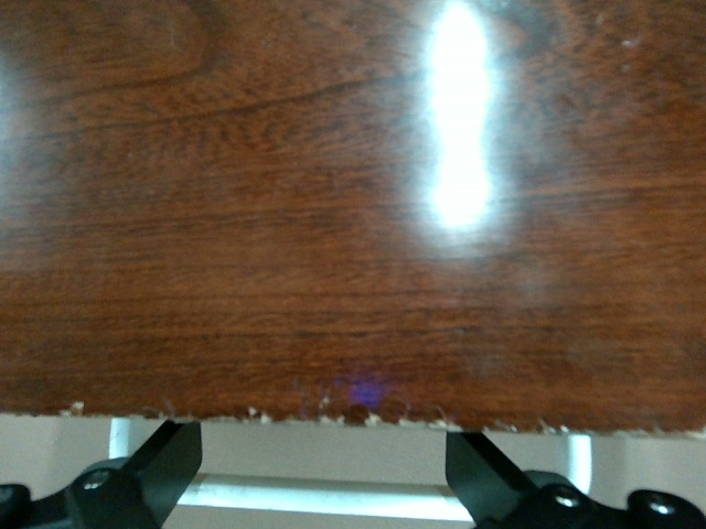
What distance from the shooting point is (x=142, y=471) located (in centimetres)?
11.2

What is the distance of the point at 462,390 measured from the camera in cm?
9.2

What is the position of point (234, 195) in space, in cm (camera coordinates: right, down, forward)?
(-3.1, -1.9, 10.7)

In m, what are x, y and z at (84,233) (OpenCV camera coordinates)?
(-0.070, -0.009, 0.109)

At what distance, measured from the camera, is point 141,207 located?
0.358ft

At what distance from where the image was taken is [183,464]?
0.135 m

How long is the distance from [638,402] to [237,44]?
13.2 cm

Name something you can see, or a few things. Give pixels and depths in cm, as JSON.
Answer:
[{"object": "white bar handle", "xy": [331, 496], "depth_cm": 14.6}]

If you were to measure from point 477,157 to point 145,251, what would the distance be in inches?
3.37

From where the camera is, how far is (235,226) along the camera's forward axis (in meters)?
0.106

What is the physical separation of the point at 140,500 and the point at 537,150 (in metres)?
0.121

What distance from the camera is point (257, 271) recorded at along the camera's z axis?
103 mm

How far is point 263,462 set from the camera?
29.3 centimetres

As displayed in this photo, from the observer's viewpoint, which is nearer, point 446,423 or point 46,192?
point 446,423

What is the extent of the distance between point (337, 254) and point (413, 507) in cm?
9.6

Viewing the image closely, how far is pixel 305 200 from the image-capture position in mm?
106
